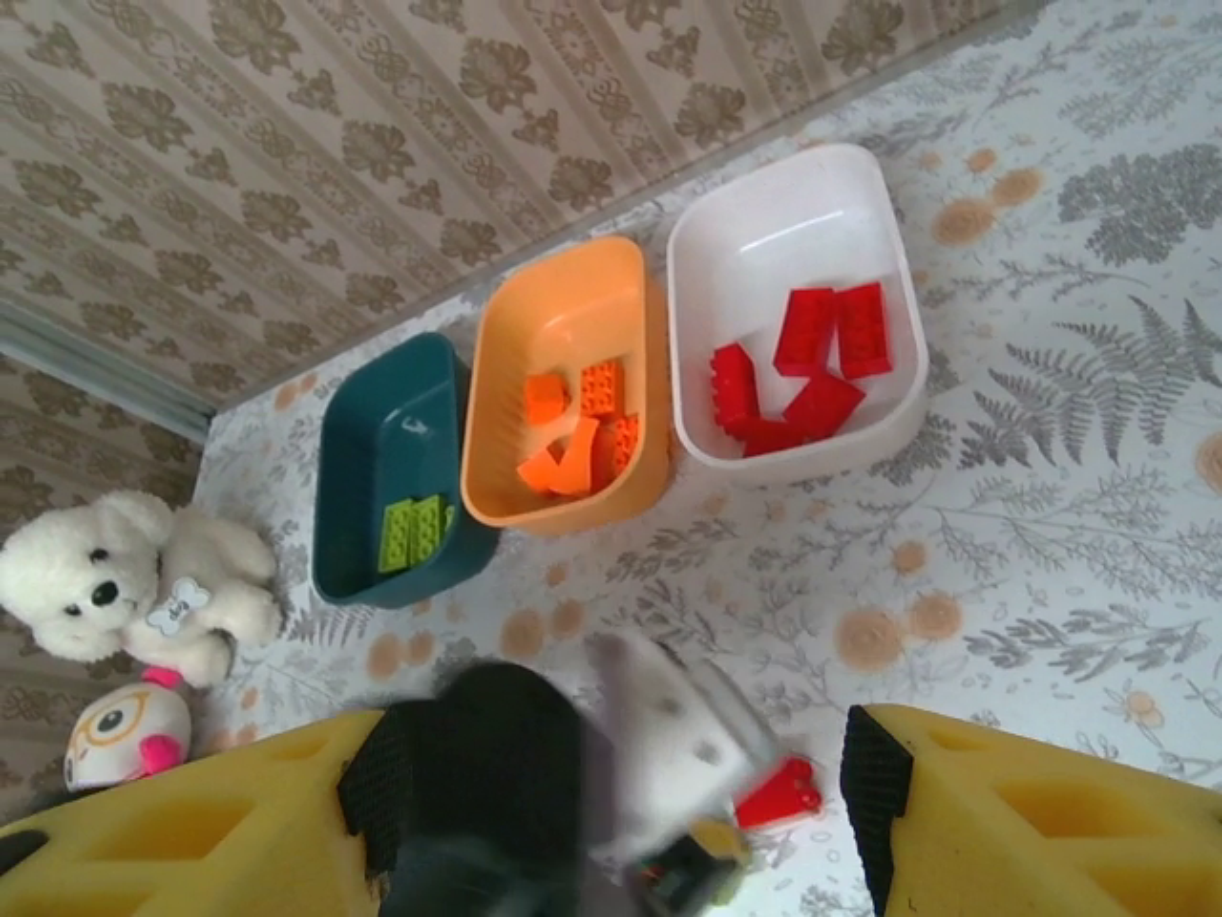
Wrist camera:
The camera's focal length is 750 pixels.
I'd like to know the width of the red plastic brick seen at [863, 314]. 3.1 centimeters
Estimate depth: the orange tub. 67.6 centimeters
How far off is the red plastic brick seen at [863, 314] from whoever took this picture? 50.9 centimeters
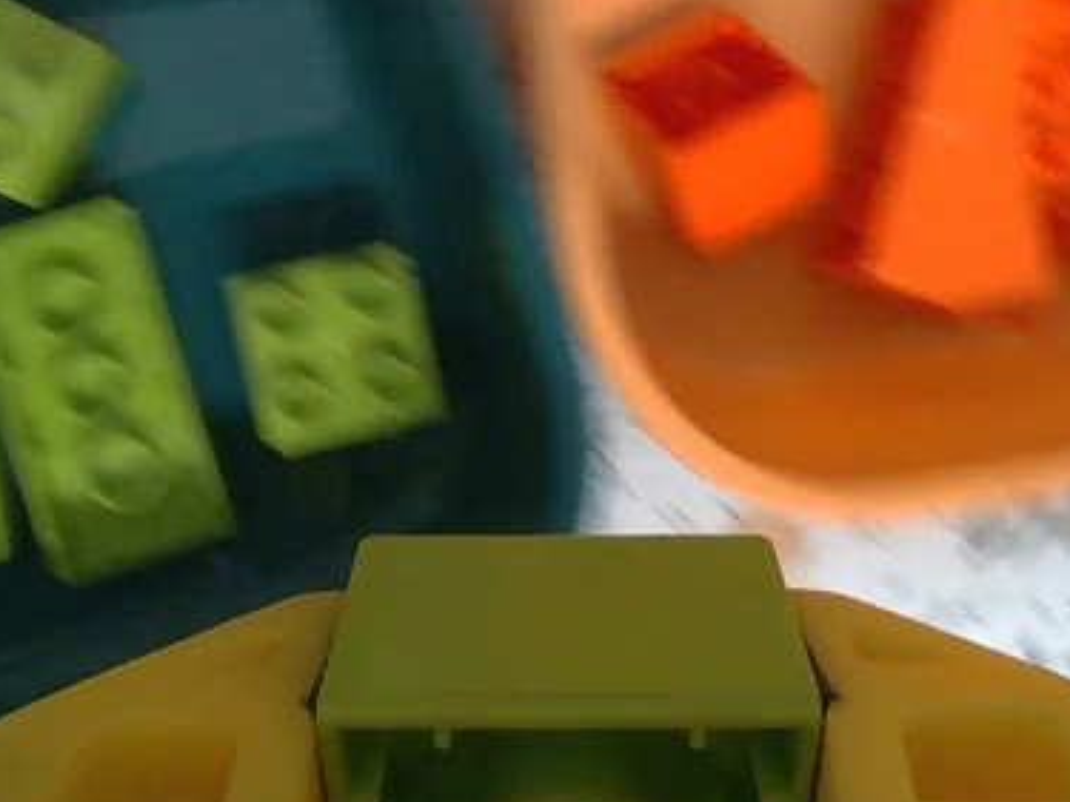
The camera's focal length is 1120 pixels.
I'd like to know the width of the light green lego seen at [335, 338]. 3.4 centimeters
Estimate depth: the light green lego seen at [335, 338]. 20.6 centimeters
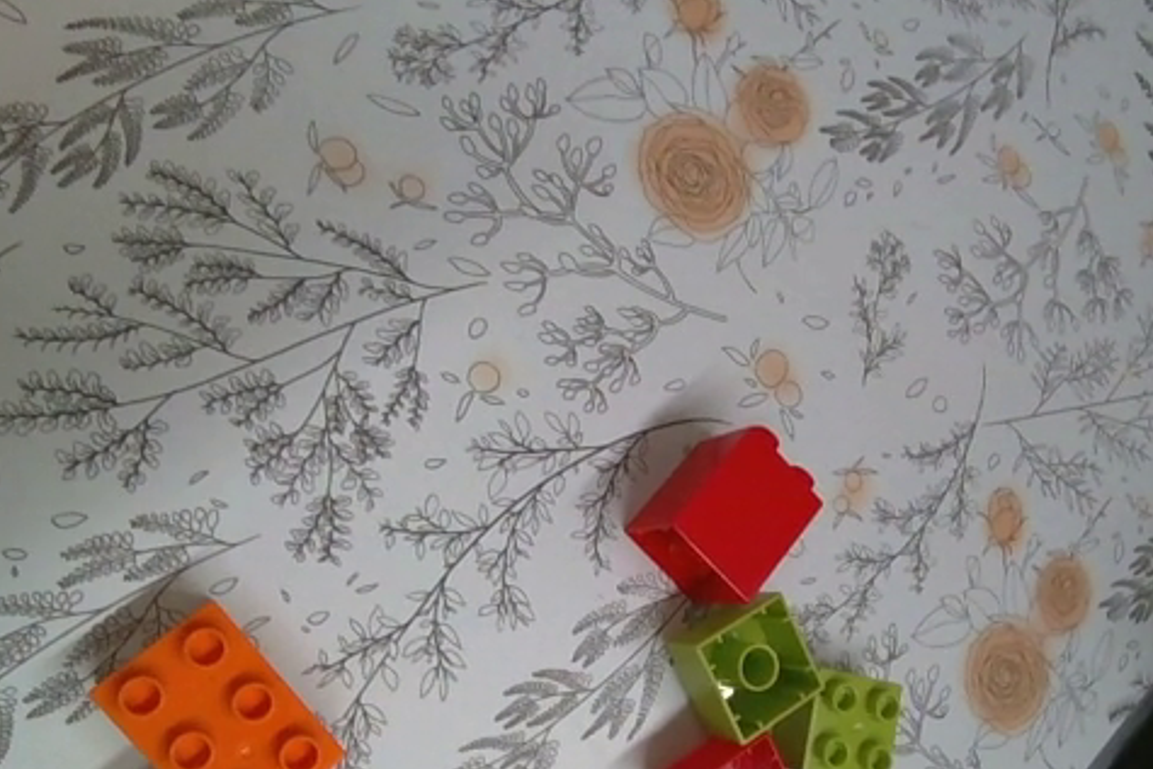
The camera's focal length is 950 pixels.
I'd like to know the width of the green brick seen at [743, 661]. 3.6 centimeters
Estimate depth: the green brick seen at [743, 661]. 26.5 centimeters
